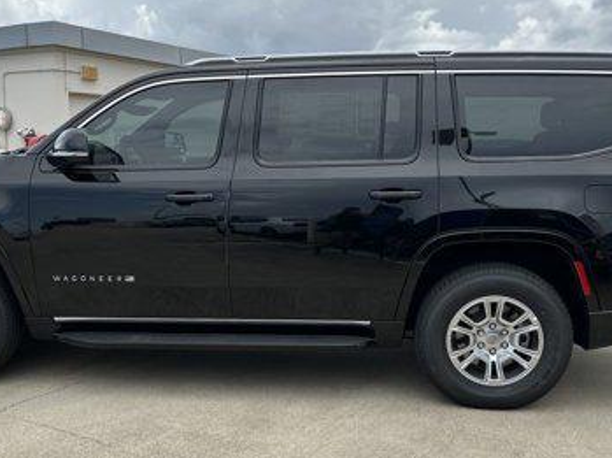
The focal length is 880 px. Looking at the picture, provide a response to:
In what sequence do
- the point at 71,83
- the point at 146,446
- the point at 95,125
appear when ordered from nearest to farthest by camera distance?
the point at 146,446
the point at 95,125
the point at 71,83

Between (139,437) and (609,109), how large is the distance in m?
2.97

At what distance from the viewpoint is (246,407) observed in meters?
4.74

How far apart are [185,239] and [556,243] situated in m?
1.97

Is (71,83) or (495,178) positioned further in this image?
(71,83)

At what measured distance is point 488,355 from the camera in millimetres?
4739

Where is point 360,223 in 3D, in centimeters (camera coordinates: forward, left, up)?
(468, -29, 3)

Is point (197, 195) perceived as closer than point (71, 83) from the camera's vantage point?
Yes

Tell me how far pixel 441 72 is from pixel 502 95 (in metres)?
0.35

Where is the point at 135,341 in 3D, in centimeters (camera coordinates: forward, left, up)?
(484, 95, -63)

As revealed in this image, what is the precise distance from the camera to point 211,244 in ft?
15.6

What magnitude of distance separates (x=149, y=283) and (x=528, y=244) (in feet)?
6.80

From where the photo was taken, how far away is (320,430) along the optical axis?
4389 mm

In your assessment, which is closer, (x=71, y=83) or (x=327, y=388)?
(x=327, y=388)

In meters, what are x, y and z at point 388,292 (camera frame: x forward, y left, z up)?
(4.73, -0.44, -0.34)

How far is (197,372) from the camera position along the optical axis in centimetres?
543

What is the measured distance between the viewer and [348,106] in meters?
4.84

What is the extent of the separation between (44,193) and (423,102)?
2.15 metres

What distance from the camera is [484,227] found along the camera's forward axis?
182 inches

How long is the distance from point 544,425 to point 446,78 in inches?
75.1

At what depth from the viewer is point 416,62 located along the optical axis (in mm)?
4863

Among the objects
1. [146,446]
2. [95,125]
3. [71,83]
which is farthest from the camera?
[71,83]

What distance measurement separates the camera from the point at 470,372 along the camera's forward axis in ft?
15.7
